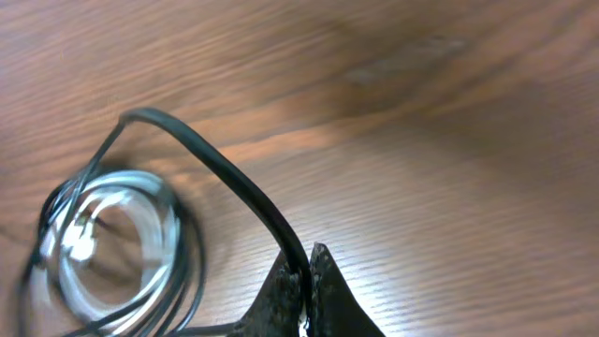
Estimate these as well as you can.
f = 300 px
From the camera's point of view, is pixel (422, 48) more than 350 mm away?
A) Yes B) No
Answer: B) No
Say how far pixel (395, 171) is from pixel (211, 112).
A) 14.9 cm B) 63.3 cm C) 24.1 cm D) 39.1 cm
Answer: A) 14.9 cm
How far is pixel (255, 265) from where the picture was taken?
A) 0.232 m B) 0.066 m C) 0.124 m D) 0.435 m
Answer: A) 0.232 m
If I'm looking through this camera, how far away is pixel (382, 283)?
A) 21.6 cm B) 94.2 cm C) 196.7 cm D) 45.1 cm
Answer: A) 21.6 cm
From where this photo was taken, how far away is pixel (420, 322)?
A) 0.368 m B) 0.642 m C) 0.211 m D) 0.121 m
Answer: C) 0.211 m
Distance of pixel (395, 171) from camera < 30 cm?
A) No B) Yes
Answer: B) Yes
